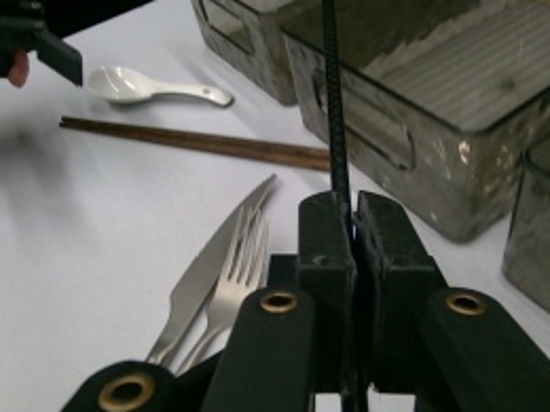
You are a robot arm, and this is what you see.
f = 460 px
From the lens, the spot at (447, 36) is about 14.1 inches away.
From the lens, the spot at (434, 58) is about 13.7 inches away.
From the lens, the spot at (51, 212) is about 13.0 inches away.
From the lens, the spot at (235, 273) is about 9.8 inches away.
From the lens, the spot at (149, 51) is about 18.3 inches away.
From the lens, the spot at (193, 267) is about 10.2 inches away.
